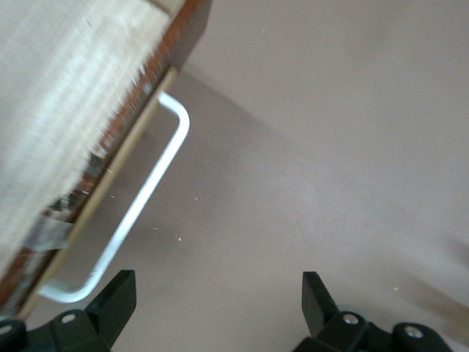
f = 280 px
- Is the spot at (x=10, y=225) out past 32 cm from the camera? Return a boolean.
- False
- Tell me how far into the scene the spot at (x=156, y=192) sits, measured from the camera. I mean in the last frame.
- 35.0 cm.
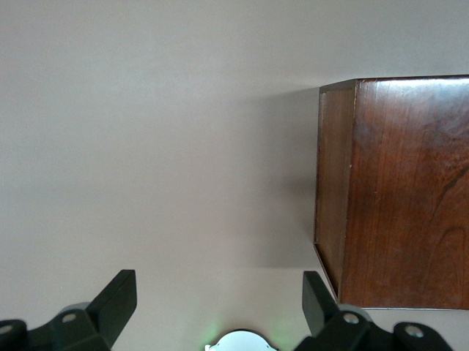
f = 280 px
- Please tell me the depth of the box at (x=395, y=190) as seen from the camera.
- 38.9 cm.
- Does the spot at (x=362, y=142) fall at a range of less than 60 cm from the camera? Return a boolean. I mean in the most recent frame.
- True
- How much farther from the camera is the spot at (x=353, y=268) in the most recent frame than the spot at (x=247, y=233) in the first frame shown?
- 5.8 cm.
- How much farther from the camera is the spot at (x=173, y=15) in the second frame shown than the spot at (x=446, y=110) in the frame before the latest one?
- 12.6 cm.
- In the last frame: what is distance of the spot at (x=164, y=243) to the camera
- 66.9 cm.
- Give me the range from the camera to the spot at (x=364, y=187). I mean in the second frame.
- 39.2 cm.
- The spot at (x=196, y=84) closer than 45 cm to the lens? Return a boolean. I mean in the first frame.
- True
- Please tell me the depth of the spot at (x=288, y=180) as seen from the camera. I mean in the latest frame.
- 61.2 cm.
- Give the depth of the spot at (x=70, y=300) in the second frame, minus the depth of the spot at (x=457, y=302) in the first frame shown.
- 30.9 cm.
